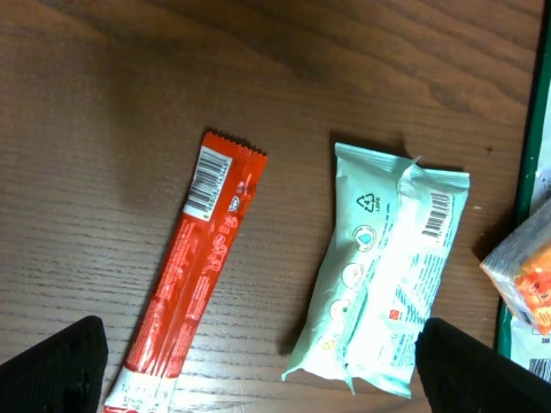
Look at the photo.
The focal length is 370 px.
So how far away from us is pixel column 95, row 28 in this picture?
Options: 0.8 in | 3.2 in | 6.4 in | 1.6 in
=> 6.4 in
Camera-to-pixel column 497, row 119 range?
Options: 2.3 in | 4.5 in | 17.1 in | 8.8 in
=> 8.8 in
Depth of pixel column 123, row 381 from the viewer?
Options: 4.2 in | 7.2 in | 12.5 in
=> 7.2 in
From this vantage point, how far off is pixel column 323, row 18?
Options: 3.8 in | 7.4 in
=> 7.4 in
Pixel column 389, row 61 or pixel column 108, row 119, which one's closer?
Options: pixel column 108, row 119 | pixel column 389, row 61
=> pixel column 108, row 119
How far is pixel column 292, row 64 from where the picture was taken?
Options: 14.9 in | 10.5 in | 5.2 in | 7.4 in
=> 7.4 in
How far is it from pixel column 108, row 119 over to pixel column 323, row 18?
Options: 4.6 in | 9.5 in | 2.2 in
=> 4.6 in
